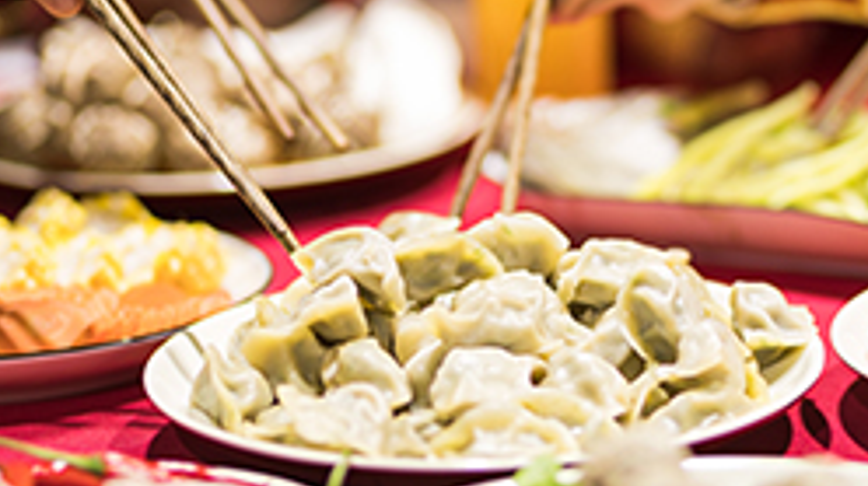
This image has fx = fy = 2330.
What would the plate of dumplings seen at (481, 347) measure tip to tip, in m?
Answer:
0.235 meters.
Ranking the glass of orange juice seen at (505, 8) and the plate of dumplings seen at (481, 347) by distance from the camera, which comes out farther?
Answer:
The glass of orange juice.
